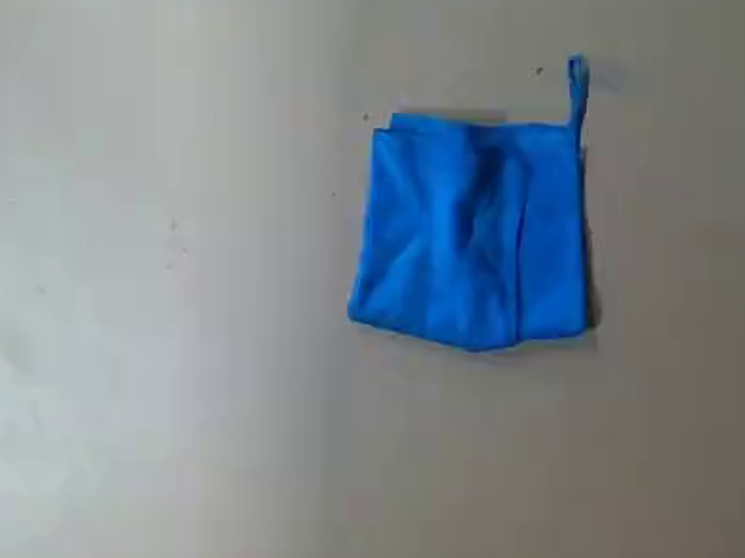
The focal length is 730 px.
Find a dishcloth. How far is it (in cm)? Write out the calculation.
Position in the image: (470, 229)
Endpoints: (364, 207), (585, 202)
Size in pixels = sqrt((585 - 364)^2 + (207 - 202)^2) = 221 px
Actual size: about 15.2 cm
Distance from the camera = focal length * actual size / size in pixels = 730 * 15.2 / 221 = 50.2 cm
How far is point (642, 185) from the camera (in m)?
0.506
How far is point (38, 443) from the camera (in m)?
0.542
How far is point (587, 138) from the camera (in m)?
0.500
